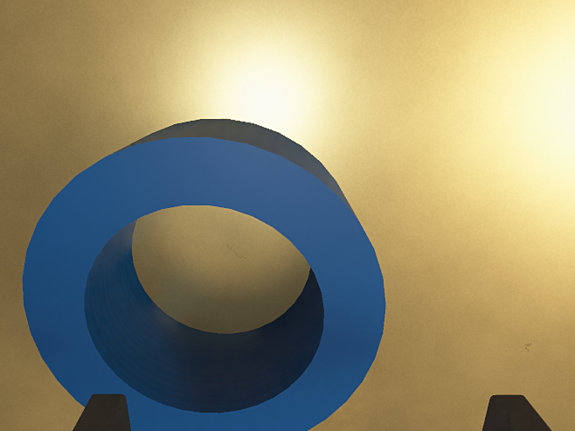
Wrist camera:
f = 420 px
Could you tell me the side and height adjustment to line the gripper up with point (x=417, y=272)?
5.4 cm right, 0.4 cm up.
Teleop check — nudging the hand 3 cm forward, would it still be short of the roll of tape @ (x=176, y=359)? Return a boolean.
True
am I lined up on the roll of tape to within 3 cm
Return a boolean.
False
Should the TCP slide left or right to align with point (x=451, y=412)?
Right.
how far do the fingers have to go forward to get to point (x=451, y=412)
8.1 cm.
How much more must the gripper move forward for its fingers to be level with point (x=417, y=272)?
8.0 cm.
